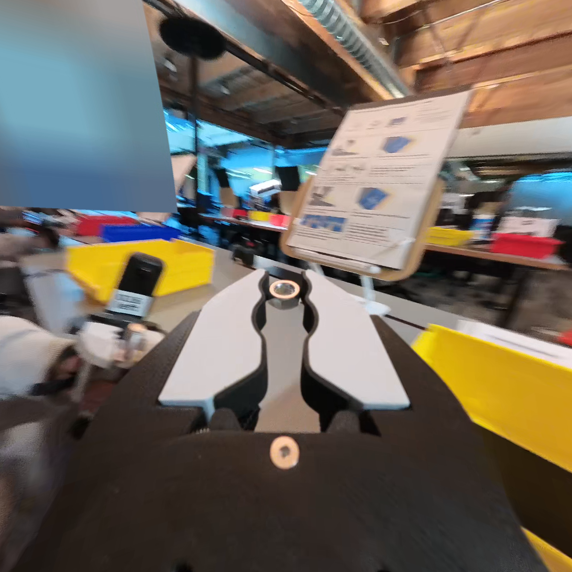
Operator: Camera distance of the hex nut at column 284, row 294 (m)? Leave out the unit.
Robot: 0.12
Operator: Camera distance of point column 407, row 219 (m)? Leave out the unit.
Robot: 0.48
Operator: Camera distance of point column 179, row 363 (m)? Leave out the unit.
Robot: 0.07
